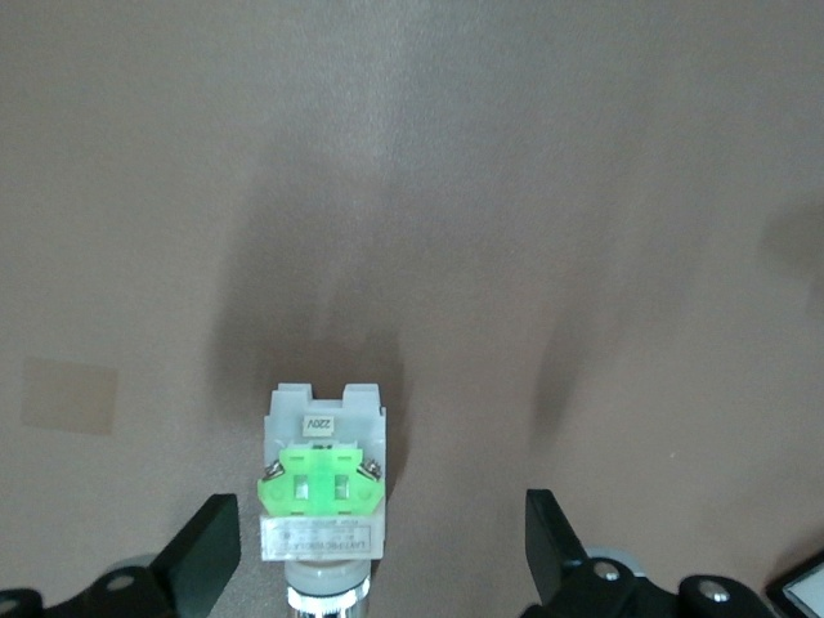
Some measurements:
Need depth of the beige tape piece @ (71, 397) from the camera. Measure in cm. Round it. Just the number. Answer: 16
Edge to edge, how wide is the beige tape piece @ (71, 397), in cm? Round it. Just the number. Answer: 3
